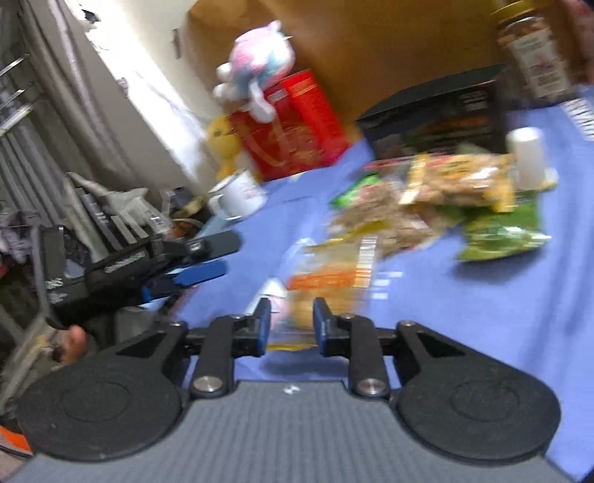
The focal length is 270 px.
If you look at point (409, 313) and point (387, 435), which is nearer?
point (387, 435)

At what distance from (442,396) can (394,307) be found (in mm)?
125

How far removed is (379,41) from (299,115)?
0.683ft

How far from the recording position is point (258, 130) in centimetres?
54.0

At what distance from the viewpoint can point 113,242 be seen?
745 millimetres

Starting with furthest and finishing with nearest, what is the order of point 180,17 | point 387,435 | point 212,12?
point 180,17 → point 212,12 → point 387,435

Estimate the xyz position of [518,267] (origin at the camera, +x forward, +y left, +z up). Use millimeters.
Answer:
(121, -135, -17)

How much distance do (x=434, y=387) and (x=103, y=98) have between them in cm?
113.2

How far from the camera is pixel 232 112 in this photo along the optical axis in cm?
55.2

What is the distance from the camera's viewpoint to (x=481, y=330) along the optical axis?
114mm

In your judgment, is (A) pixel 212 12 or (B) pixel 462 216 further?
(A) pixel 212 12

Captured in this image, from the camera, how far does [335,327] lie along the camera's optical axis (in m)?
0.10

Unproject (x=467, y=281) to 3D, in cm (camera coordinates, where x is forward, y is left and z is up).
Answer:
(14.4, -10.9, -2.6)

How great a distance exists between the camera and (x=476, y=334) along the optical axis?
0.12 metres

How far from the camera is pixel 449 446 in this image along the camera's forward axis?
0.109 ft

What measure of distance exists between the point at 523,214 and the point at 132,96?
94.9 centimetres

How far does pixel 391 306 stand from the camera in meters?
0.17
